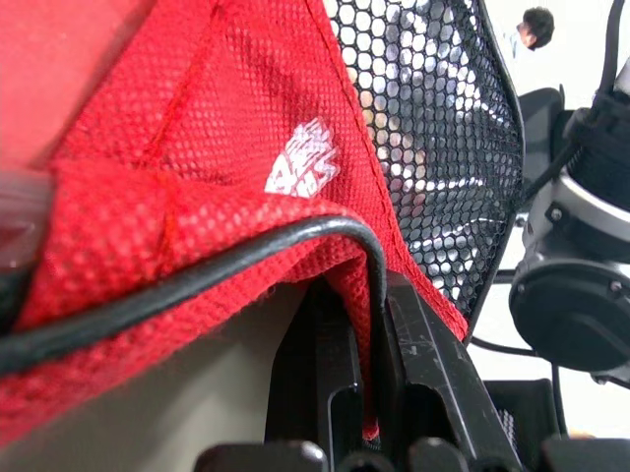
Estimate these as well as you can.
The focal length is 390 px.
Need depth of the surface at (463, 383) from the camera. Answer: Roughly 61 millimeters.
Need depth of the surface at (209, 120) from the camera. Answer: Roughly 68 millimeters.
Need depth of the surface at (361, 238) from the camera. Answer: Roughly 67 millimeters.
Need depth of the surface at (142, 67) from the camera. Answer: Roughly 61 millimeters.
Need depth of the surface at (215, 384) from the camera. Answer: Roughly 88 millimeters.
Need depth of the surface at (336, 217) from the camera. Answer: Roughly 64 millimeters.
